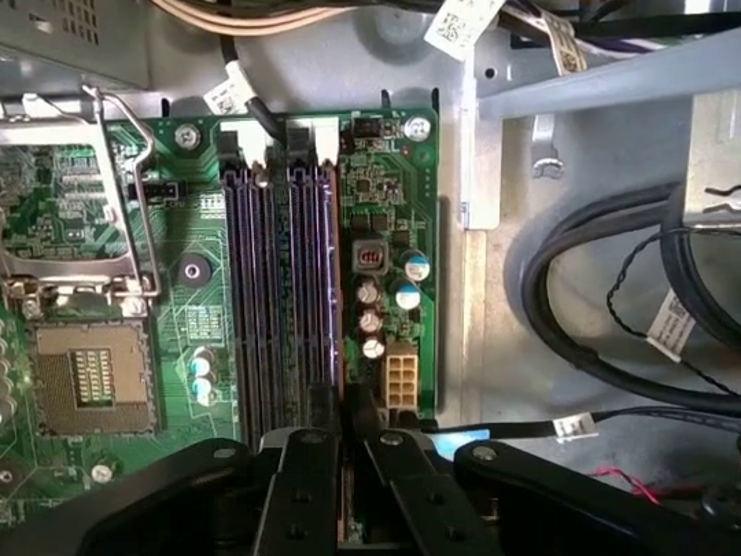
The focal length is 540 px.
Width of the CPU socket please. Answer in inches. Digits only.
1.6

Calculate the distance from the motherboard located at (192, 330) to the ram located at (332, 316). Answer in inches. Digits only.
1.9

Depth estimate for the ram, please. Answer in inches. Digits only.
6.7

